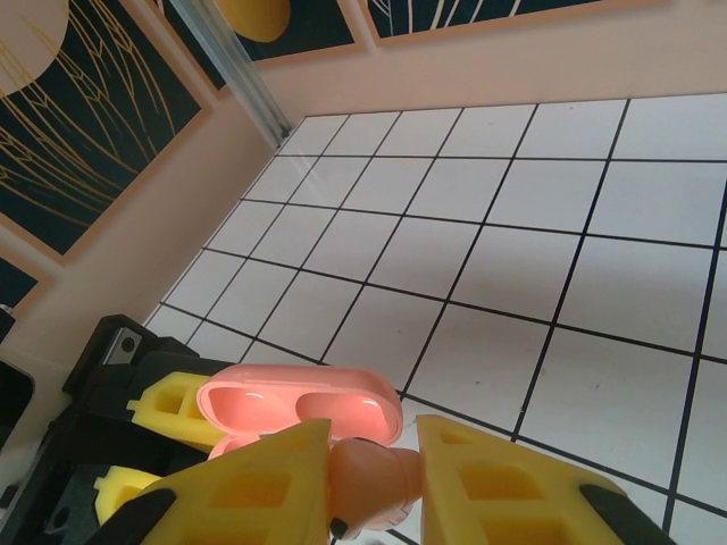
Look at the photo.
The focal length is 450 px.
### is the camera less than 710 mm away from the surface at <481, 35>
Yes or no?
yes

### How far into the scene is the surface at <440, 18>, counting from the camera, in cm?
Depth: 52.7 cm.

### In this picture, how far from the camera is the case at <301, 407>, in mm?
It's 123 mm away.

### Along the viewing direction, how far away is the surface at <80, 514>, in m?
I'd say 0.135 m.

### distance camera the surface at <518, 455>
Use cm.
Roughly 7.1 cm from the viewpoint.

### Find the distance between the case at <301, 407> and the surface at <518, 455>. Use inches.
Close to 2.6 in.

